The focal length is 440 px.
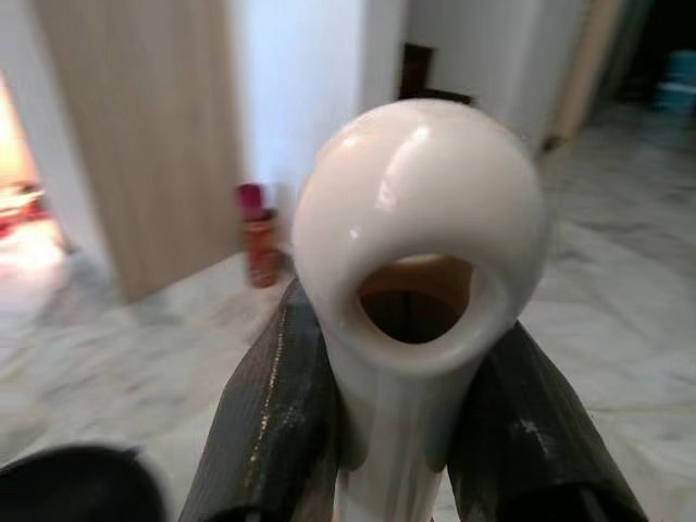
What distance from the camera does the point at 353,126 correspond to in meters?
0.06

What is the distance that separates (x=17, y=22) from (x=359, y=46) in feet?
2.35

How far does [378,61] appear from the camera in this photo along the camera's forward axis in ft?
3.33

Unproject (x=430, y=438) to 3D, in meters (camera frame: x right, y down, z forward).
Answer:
(0.012, 0.028, 0.068)

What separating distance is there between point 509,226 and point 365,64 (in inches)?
40.30

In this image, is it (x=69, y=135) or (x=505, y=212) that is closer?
(x=505, y=212)

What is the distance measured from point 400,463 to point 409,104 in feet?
0.19

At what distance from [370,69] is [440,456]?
1038mm

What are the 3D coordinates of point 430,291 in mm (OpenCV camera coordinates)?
(12, 5, 65)

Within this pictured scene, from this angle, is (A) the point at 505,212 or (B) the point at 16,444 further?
(B) the point at 16,444

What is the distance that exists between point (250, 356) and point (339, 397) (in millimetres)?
16

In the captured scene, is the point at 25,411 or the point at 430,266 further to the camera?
the point at 25,411

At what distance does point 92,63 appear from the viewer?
3.152 feet

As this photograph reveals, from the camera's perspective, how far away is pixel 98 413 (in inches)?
37.05

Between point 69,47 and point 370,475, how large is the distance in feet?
3.75

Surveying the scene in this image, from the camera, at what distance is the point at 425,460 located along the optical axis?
7.4cm

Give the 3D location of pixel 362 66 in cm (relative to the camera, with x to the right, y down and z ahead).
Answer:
(2.5, -43.0, 98.3)

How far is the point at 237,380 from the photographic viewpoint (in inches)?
2.60

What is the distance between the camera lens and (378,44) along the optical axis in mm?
994

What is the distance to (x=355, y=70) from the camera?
0.99m

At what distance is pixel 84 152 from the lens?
100.1 centimetres
